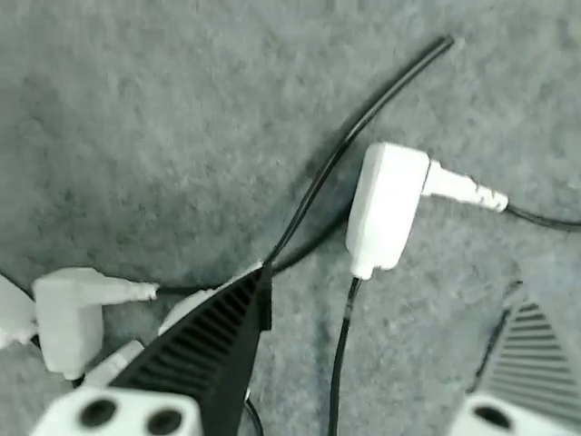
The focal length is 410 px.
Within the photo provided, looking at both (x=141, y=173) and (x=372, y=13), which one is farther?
(x=141, y=173)

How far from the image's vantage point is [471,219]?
0.19 meters

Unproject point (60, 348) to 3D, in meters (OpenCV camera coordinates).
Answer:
(-0.114, 0.064, 0.206)

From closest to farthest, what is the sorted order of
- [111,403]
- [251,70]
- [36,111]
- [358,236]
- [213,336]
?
[111,403] < [213,336] < [358,236] < [251,70] < [36,111]

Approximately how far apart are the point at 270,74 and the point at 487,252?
130 millimetres

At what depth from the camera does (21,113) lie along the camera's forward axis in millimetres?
224

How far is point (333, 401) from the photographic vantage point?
0.686 ft

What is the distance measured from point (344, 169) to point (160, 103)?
99 mm

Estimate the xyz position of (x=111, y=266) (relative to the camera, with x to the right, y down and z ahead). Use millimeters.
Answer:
(-98, 26, 227)

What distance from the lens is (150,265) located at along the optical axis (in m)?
0.22

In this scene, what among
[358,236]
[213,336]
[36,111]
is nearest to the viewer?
[213,336]

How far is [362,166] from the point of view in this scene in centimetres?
19.2

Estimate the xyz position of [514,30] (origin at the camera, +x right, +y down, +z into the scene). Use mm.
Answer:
(95, -80, 173)

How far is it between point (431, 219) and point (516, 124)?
2.10 inches

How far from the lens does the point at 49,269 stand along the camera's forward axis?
0.23m

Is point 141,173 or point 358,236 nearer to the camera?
point 358,236

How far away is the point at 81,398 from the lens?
0.07 meters

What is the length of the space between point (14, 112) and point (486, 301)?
0.860 feet

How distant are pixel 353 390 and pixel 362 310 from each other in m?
0.04

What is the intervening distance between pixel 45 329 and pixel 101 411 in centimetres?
15.9

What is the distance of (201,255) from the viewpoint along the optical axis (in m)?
0.21

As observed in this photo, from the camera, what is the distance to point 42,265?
235mm

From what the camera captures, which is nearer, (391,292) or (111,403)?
(111,403)
